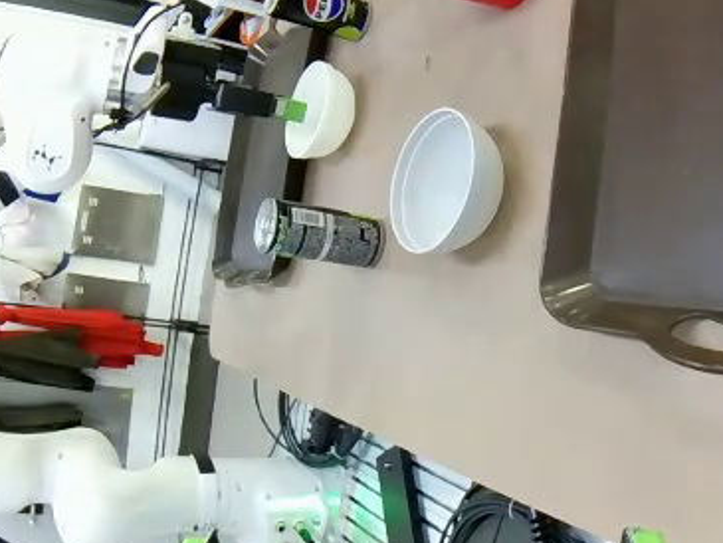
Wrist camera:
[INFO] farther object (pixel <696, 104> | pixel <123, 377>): pixel <123, 377>
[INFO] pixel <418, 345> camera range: 60.6 cm
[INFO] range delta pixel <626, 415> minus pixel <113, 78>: -29.8 cm
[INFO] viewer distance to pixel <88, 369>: 377.9 cm
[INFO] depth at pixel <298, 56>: 99.4 cm
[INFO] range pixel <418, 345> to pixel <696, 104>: 31.5 cm
